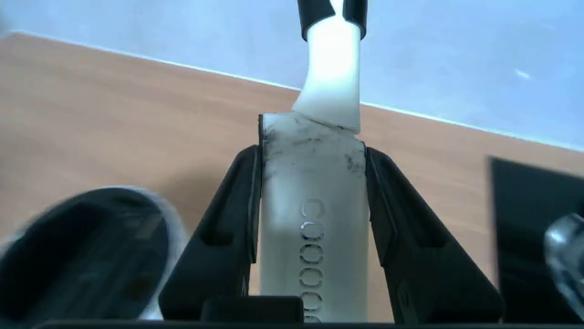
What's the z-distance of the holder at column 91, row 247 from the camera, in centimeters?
25.0 cm
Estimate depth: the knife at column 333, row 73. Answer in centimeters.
13.2 cm
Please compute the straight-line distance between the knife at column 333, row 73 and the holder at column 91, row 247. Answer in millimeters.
248 mm
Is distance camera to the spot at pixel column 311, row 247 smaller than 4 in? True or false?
False
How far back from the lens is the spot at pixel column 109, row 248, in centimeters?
24.7 cm
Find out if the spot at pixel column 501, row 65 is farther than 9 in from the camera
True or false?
True
